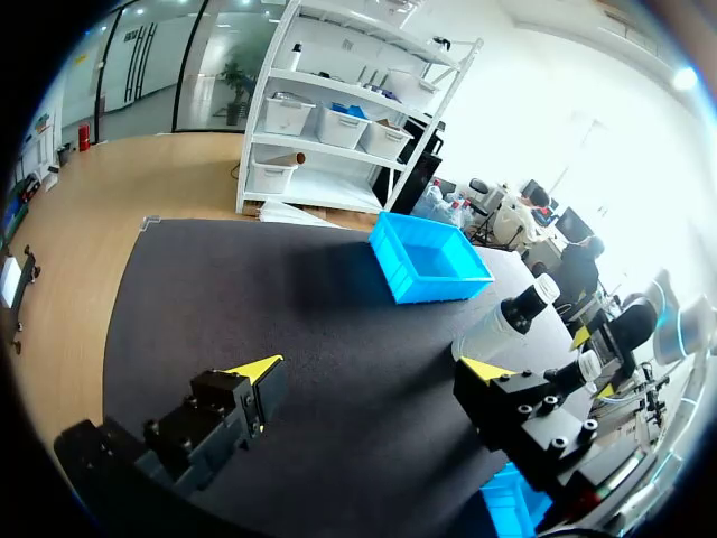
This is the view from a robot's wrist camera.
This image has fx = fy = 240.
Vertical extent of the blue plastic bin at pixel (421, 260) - 2.9 inches
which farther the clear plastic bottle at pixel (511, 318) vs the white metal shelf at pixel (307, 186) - the white metal shelf
